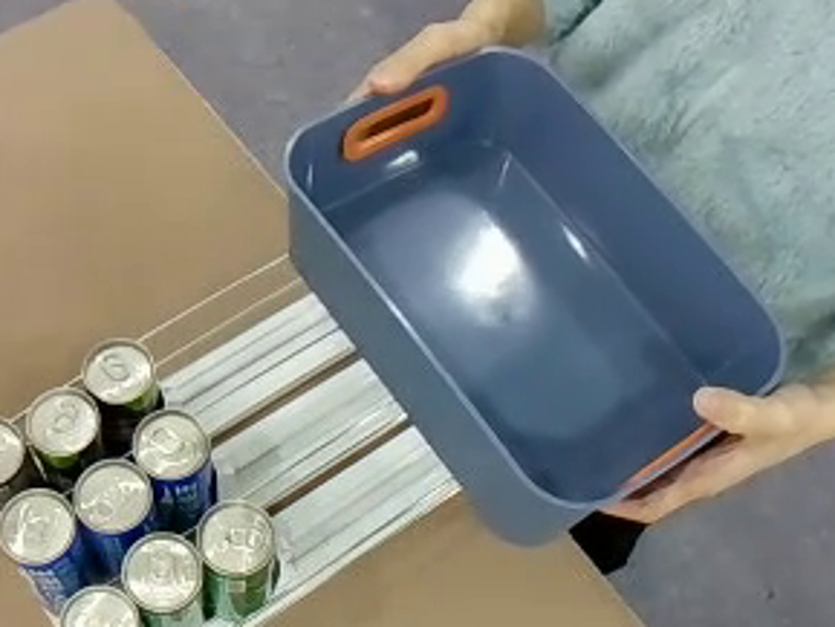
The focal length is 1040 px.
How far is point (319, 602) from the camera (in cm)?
79.4
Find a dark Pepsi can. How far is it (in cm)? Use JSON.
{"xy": [114, 498], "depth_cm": 65.9}
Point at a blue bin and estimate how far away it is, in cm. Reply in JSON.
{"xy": [538, 304], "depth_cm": 68.6}
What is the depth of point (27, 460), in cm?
69.4
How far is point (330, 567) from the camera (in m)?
0.801
